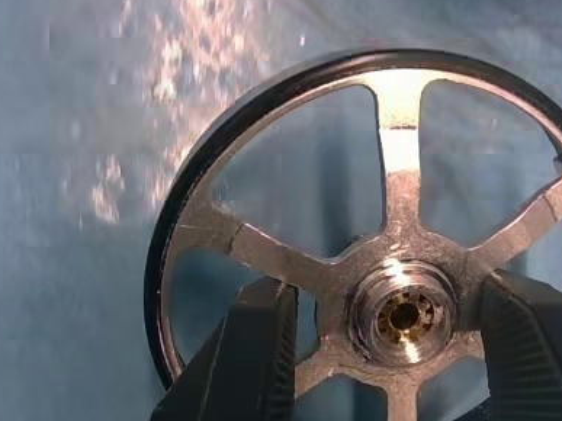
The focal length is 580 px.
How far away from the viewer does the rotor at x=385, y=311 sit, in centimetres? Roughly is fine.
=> approx. 9 centimetres
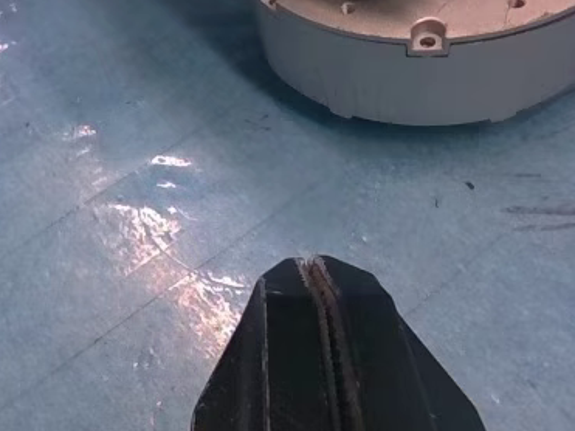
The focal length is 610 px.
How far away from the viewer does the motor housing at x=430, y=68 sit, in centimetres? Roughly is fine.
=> approx. 13 centimetres
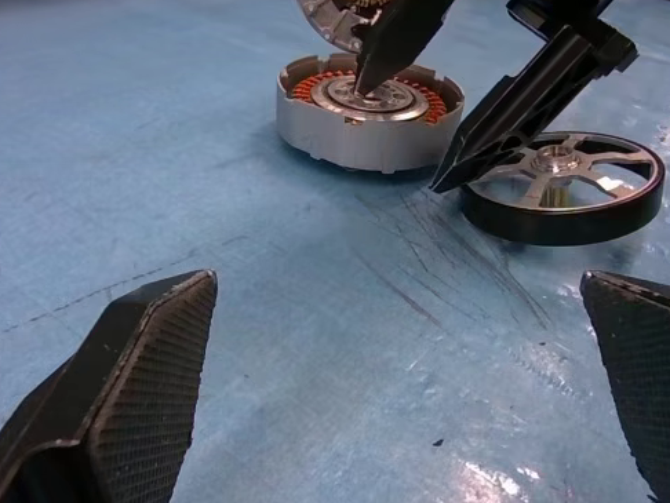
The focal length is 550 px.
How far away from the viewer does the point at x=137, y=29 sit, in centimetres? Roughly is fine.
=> approx. 43 centimetres
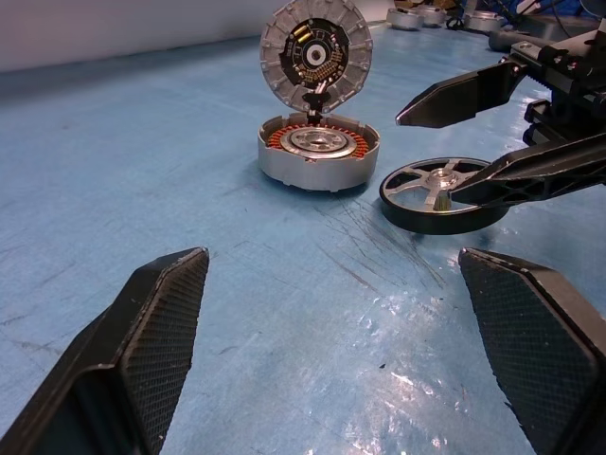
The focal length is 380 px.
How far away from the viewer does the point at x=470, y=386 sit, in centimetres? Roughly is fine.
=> approx. 16 centimetres
